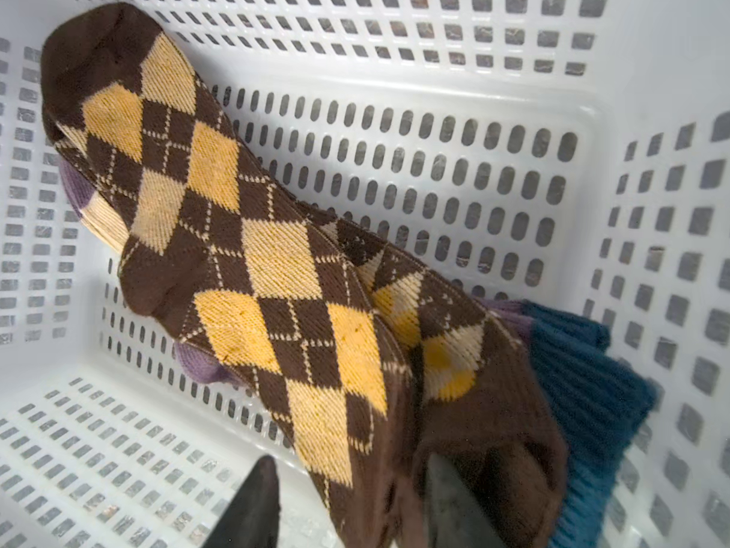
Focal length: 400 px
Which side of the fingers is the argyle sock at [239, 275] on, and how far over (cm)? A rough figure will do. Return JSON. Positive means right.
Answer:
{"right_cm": -5}
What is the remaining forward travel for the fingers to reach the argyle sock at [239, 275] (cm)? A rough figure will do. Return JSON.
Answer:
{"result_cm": 8}
